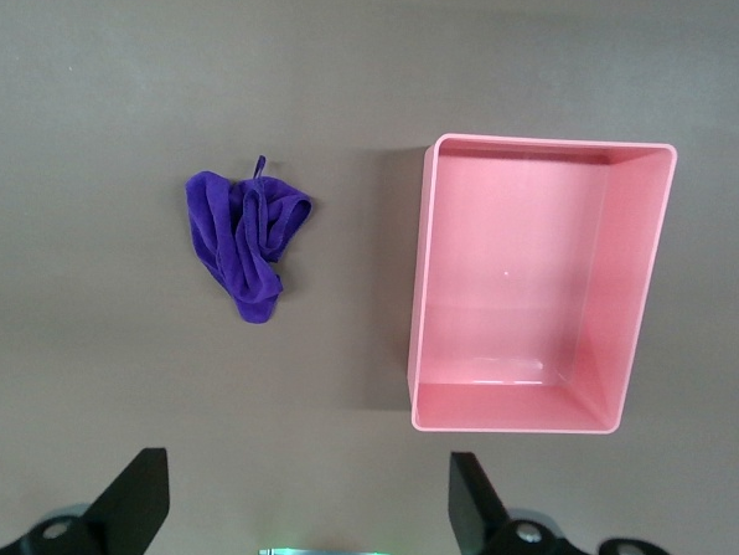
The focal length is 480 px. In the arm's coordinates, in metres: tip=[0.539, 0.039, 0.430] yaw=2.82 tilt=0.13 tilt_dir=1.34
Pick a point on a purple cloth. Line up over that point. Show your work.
Purple cloth: at (244, 222)
Going straight down, the gripper lands at: (328, 250)
Error right in the picture ≈ -0.092 m
Error up in the picture ≈ 0.039 m
Picture right, in the arm's axes = (cos(yaw), sin(yaw)) = (cos(2.82), sin(2.82)) = (-0.949, 0.316)
Picture up, in the arm's axes = (-sin(yaw), cos(yaw)) = (-0.316, -0.949)
Move = error right × picture right + error up × picture up = -0.092 × (-0.949, 0.316) + 0.039 × (-0.316, -0.949) = (0.075, -0.066) m
New position = tip + move = (0.539, 0.039) + (0.075, -0.066) = (0.614, -0.027) m
Distance to move = √(0.075² + (-0.066)²) = 0.100 m
Lined up before moving (within 0.02 m)? 0.100 ≥ 0.02, so no
